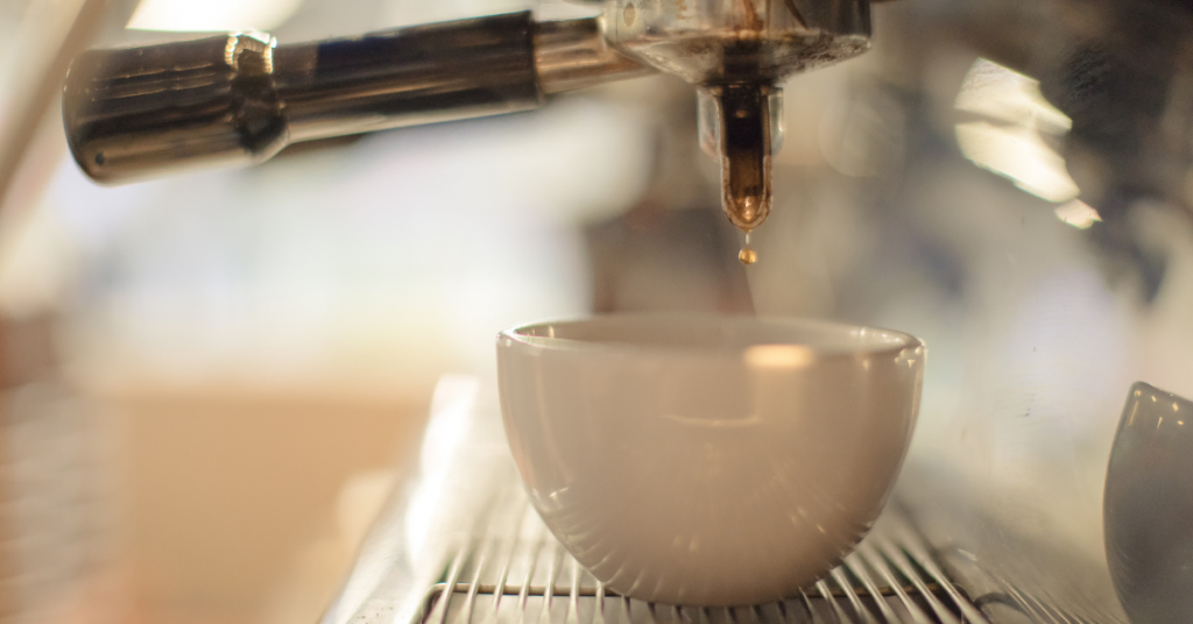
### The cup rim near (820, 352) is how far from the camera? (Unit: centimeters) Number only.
22.6

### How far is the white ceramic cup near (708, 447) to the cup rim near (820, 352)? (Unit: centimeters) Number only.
2.9

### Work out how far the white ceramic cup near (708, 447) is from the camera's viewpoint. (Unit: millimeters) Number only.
225

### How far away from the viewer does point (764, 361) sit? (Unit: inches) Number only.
8.8

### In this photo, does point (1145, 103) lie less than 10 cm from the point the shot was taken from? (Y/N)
N

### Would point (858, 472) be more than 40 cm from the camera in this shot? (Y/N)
N

